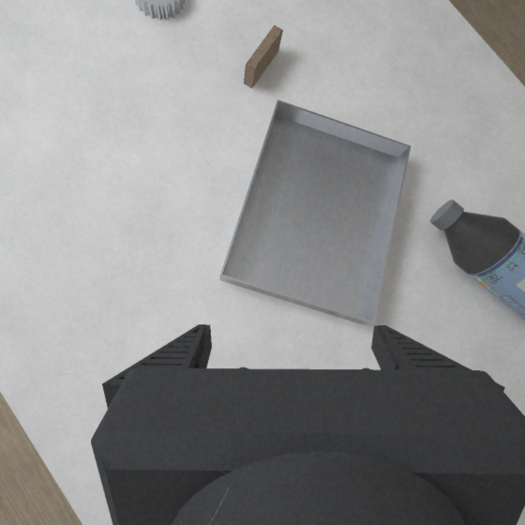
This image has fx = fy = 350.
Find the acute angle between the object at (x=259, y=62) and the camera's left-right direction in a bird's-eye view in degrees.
60
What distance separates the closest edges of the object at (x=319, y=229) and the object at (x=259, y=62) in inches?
1.5
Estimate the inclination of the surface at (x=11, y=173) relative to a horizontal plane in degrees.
0
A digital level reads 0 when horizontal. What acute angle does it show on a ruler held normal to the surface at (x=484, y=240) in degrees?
49
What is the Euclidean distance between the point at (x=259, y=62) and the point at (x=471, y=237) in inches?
10.9
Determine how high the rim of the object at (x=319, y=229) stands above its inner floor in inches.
0.9
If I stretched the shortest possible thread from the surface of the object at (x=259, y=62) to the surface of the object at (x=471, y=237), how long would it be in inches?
9.5
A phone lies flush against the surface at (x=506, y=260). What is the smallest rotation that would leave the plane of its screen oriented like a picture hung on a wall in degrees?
57
